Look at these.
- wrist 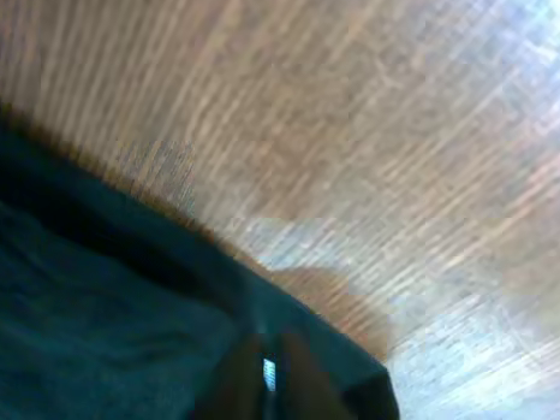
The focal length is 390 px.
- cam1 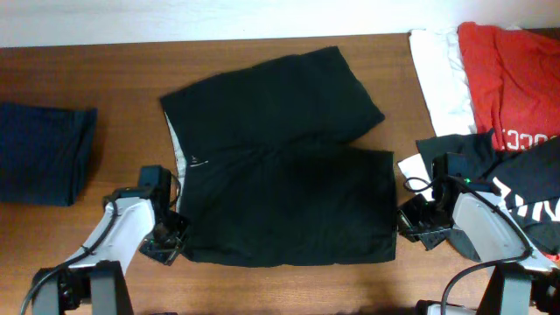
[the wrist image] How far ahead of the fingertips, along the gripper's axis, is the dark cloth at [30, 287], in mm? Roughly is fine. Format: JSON {"result_mm": 28}
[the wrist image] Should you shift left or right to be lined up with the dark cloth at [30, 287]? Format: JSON {"result": "left"}
